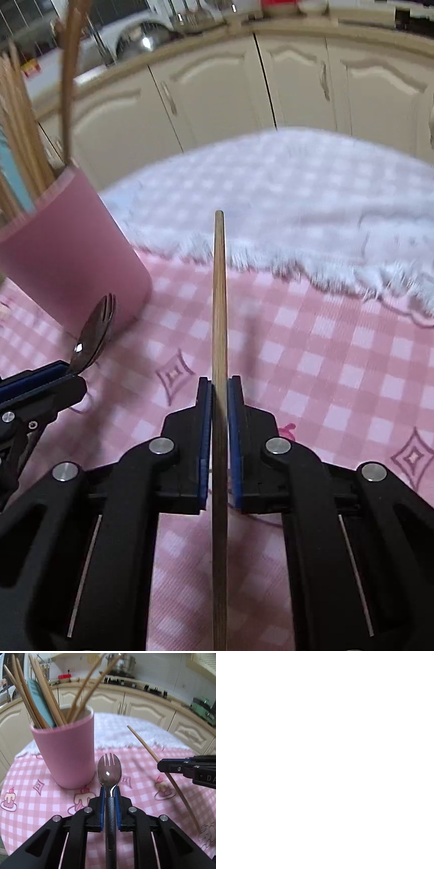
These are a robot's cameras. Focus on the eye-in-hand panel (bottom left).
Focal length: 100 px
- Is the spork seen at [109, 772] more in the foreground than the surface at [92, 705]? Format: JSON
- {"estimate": true}
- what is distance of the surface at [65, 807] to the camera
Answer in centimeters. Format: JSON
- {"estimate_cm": 13}
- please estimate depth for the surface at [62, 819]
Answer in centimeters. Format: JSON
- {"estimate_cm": 6}
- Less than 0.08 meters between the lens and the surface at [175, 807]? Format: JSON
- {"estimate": false}
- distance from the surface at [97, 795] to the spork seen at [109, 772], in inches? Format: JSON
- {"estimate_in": 2}
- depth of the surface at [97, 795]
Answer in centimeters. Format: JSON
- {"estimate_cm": 16}
